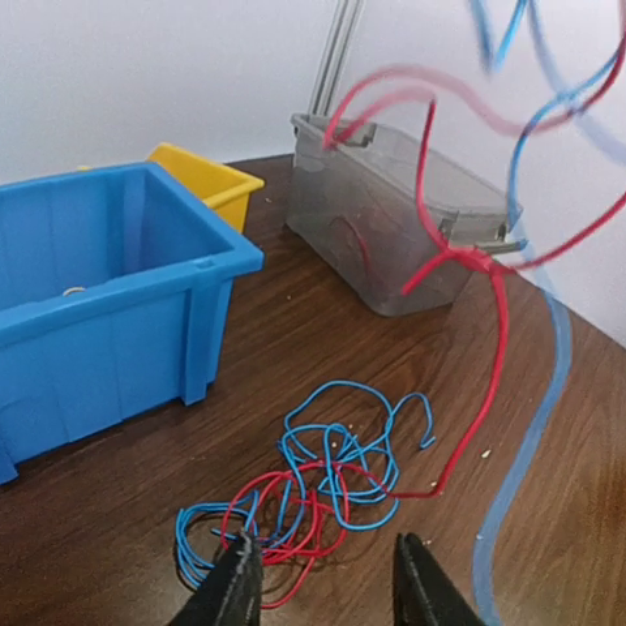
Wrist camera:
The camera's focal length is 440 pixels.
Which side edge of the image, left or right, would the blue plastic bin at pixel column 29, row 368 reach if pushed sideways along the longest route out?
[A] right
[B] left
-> A
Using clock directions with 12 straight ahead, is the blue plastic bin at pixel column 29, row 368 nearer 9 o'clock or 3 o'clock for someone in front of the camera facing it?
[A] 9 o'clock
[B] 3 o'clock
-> B
